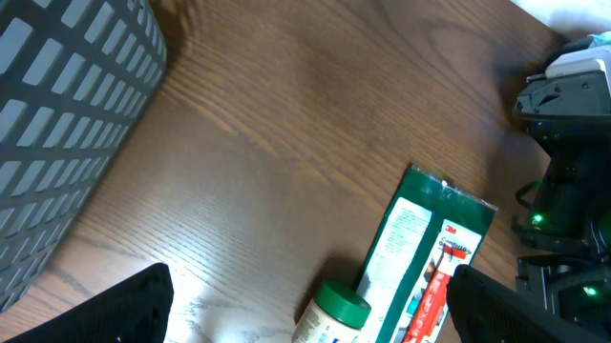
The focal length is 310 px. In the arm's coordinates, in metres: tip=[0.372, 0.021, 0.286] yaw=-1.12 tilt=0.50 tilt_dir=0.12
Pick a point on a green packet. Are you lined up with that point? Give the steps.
Green packet: pixel (437, 219)
Going straight down, the gripper lands at: (264, 202)
Error right in the picture ~ 0.227 m
Error up in the picture ~ -0.023 m
Picture right, in the arm's axes = (cos(yaw), sin(yaw)) = (cos(-1.12), sin(-1.12)) = (0.436, -0.900)
Picture up, in the arm's axes = (-sin(yaw), cos(yaw)) = (0.900, 0.436)
Move = error right * picture right + error up * picture up = 0.227 * (0.436, -0.900) + (-0.023) * (0.900, 0.436) = (0.078, -0.214) m
New position = tip + move = (0.372, 0.021) + (0.078, -0.214) = (0.450, -0.193) m
Distance to move = sqrt(0.078**2 + (-0.214)**2) = 0.228 m
Lined up (within 0.02 m)? 0.228 >= 0.02, so no
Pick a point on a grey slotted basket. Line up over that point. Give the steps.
Grey slotted basket: pixel (83, 52)
Going straight down, the gripper lands at: (264, 202)
Error right in the picture ~ -0.119 m
Error up in the picture ~ 0.108 m
Picture right, in the arm's axes = (cos(yaw), sin(yaw)) = (cos(-1.12), sin(-1.12)) = (0.436, -0.900)
Picture up, in the arm's axes = (-sin(yaw), cos(yaw)) = (0.900, 0.436)
Move = error right * picture right + error up * picture up = -0.119 * (0.436, -0.900) + 0.108 * (0.900, 0.436) = (0.045, 0.154) m
New position = tip + move = (0.372, 0.021) + (0.045, 0.154) = (0.417, 0.175) m
Distance to move = sqrt(0.045**2 + 0.154**2) = 0.160 m
Lined up to begin with (within 0.02 m)? 0.160 >= 0.02, so no
